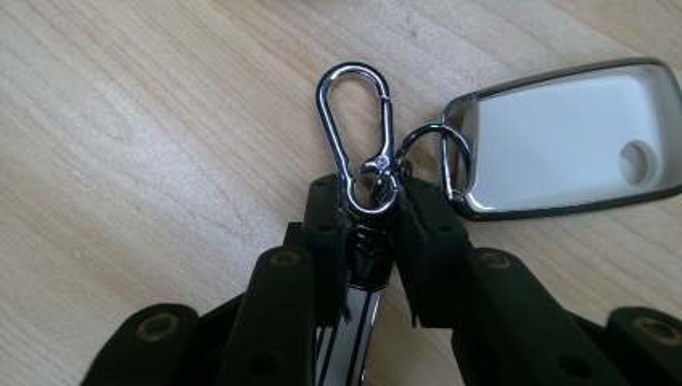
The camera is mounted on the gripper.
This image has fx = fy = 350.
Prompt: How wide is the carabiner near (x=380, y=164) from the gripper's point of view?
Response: 0.019 meters

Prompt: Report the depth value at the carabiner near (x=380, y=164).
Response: 0.091 meters

